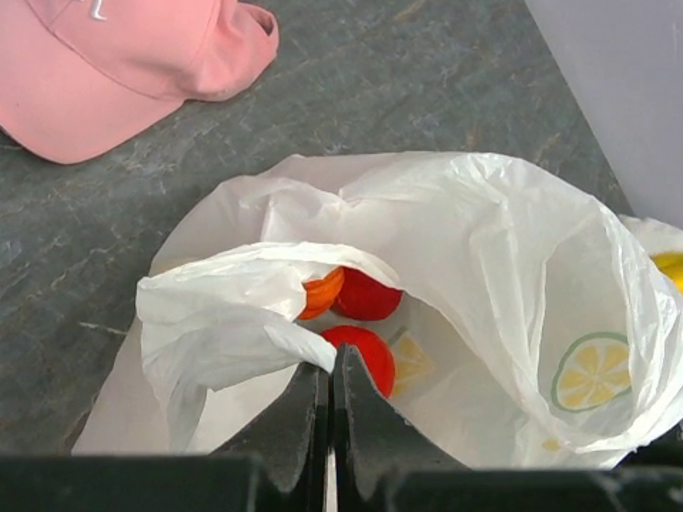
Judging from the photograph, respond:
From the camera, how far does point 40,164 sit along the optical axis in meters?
0.412

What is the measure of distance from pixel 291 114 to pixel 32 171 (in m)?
0.239

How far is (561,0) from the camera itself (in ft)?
2.800

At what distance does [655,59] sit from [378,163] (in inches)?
24.57

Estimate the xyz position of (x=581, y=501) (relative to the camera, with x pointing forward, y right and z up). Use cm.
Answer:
(3.2, 1.4, -1.4)

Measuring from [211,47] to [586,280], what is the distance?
34.2 centimetres

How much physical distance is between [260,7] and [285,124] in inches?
4.61

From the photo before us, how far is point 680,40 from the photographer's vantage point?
0.757 metres

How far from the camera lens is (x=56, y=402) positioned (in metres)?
0.367

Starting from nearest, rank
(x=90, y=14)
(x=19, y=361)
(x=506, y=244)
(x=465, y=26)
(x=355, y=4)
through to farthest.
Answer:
(x=506, y=244) → (x=19, y=361) → (x=90, y=14) → (x=355, y=4) → (x=465, y=26)

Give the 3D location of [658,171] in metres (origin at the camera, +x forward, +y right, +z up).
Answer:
(0.821, 0.463, 0.122)

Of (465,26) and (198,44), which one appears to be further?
(465,26)

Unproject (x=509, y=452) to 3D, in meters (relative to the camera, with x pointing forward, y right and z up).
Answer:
(0.356, 0.109, -0.128)

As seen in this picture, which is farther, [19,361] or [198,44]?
[198,44]

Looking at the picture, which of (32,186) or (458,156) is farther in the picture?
(32,186)

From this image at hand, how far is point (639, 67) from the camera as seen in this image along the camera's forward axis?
2.627 ft

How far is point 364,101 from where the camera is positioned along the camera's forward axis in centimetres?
60.8

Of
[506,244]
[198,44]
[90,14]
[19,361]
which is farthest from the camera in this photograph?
[198,44]

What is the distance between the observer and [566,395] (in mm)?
334

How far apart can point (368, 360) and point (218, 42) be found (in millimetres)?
294

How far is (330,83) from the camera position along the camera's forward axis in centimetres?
59.0

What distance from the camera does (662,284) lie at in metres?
0.294

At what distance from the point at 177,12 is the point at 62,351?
0.840ft
